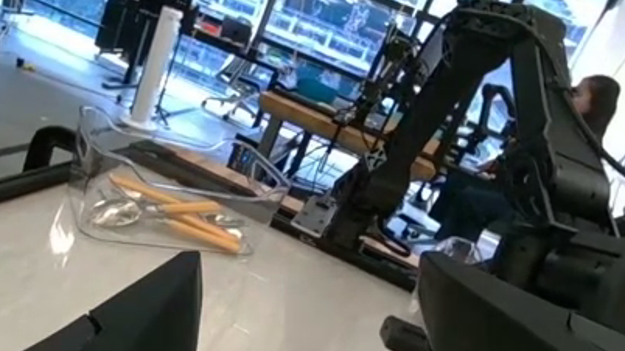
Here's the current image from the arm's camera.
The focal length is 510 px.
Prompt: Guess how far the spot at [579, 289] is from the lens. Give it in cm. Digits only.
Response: 37.2

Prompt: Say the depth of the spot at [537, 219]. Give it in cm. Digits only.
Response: 41.4

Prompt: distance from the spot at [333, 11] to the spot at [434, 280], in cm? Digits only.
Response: 447.9

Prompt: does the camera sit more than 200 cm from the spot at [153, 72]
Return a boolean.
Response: True

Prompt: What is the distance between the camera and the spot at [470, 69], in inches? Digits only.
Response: 24.3

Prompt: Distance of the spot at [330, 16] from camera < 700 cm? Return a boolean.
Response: True

